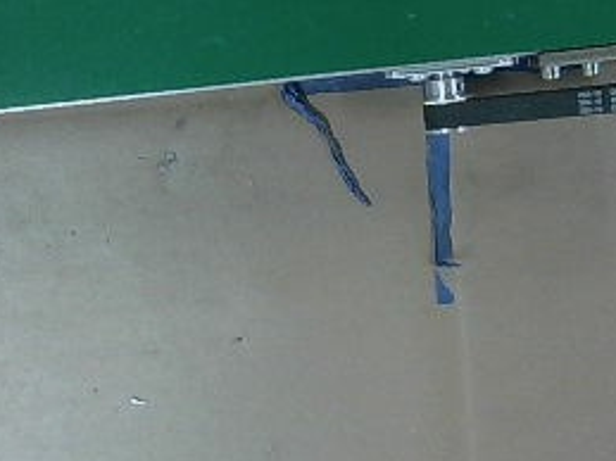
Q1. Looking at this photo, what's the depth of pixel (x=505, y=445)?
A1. 49.4 cm

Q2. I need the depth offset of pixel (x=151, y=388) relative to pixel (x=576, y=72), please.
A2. 8.7 cm

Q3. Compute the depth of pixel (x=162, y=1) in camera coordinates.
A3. 40.2 cm

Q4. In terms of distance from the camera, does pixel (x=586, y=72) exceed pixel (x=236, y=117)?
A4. no

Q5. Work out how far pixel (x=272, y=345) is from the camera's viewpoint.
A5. 49.2 cm

